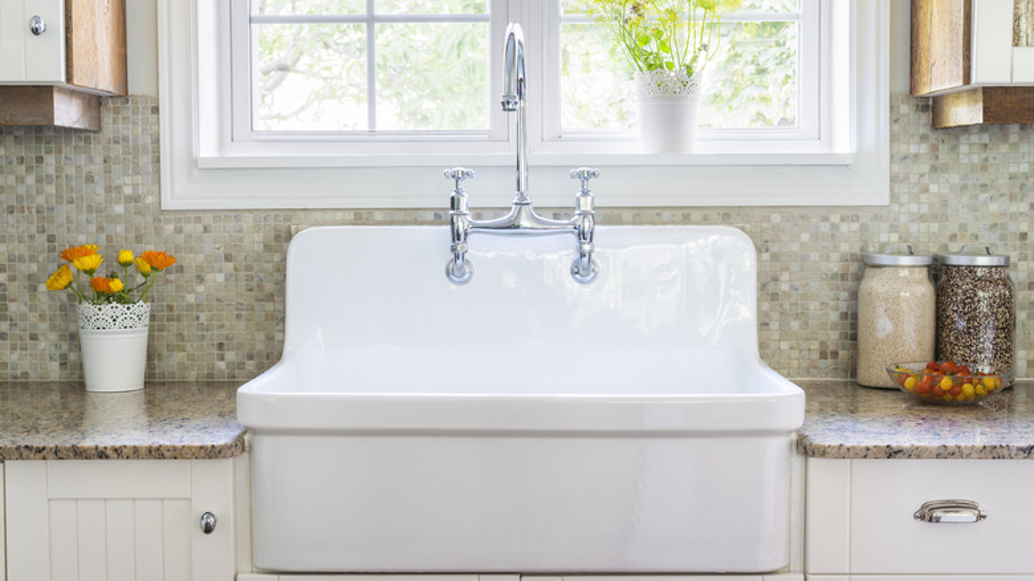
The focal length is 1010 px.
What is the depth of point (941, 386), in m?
1.688
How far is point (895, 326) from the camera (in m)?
1.873
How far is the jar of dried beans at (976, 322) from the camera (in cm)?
185.6
